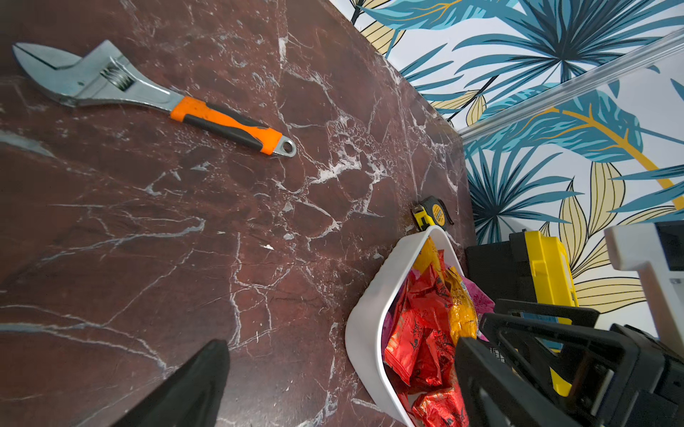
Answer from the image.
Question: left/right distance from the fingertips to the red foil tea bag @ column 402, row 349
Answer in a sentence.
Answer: The lateral move that lines the hand up with the red foil tea bag @ column 402, row 349 is 0.067 metres to the right.

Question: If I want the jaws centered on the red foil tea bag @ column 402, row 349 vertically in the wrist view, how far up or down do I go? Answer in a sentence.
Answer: From the hand camera's perspective, the red foil tea bag @ column 402, row 349 is offset from the gripper centerline by 0.151 metres down.

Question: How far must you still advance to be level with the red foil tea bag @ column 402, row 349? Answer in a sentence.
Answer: The red foil tea bag @ column 402, row 349 lies ahead of the gripper tips, along the gripper axis, by 0.105 metres.

